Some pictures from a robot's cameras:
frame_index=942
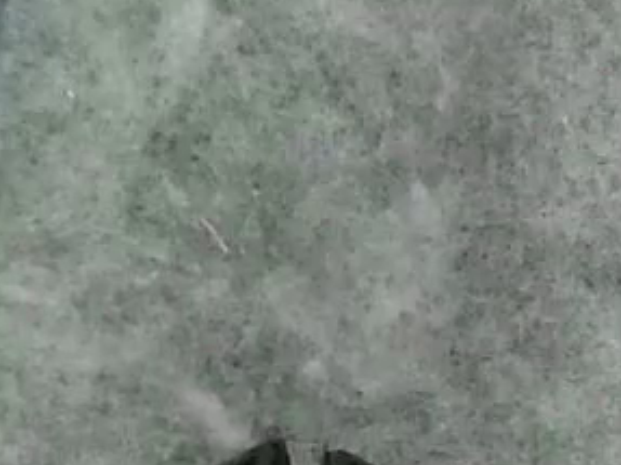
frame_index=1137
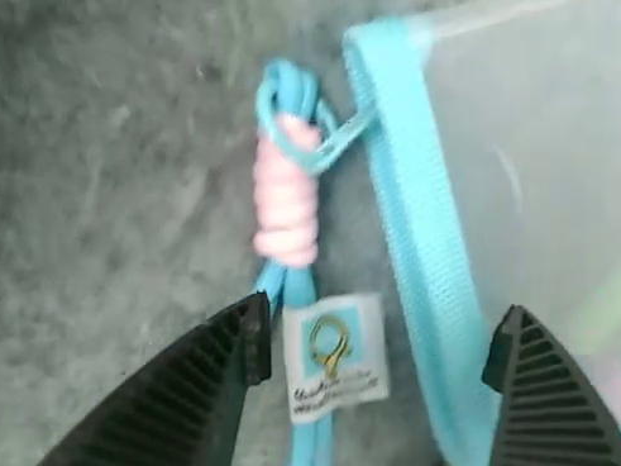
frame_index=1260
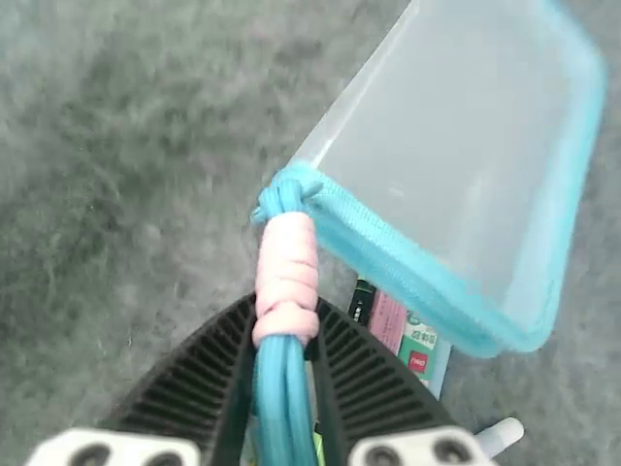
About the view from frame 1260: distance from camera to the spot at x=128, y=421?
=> About 3.1 in
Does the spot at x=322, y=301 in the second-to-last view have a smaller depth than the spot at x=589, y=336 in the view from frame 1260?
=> Yep
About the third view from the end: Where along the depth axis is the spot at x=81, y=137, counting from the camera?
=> About 5.7 in
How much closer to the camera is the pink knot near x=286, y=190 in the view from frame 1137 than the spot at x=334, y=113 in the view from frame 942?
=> 0.9 in
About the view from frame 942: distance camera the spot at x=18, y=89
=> About 5.7 in
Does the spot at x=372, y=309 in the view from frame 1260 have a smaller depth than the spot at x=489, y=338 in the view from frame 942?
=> Nope
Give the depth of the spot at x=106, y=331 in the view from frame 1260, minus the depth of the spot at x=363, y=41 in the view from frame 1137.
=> 3.1 in
